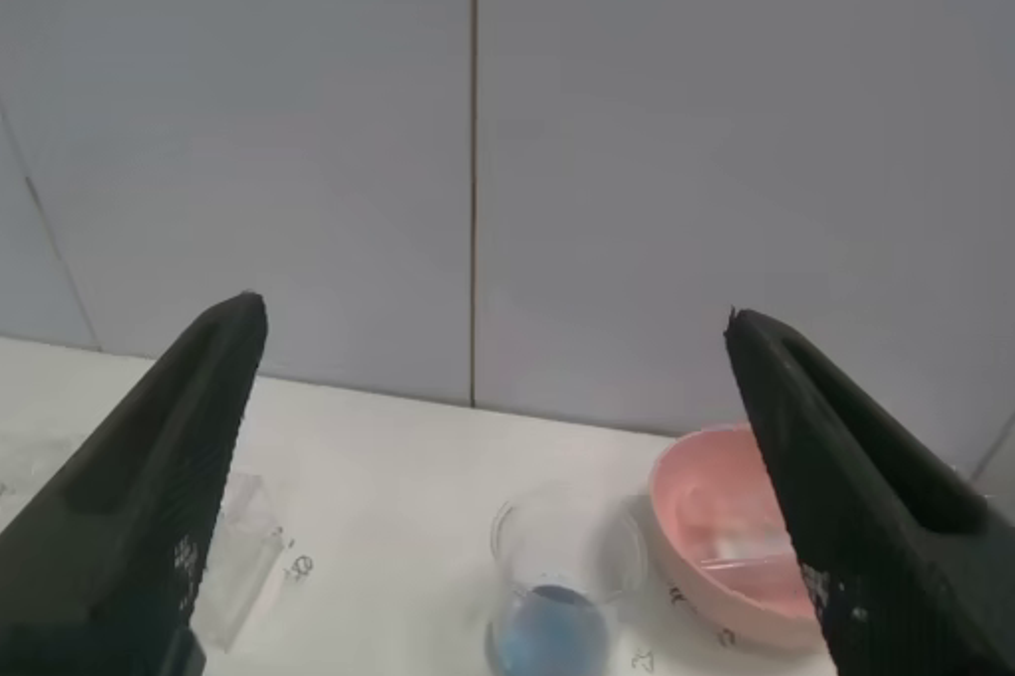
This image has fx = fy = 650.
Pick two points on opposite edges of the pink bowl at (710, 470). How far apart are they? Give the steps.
Actual size ≈ 13.3 cm
Opposite edges: (686, 435), (753, 639)
Size in pixels = sqrt((753 - 686)^2 + (639 - 435)^2) = 215 px
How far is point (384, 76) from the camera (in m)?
0.43
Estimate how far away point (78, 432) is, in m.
0.58
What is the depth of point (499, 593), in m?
0.43
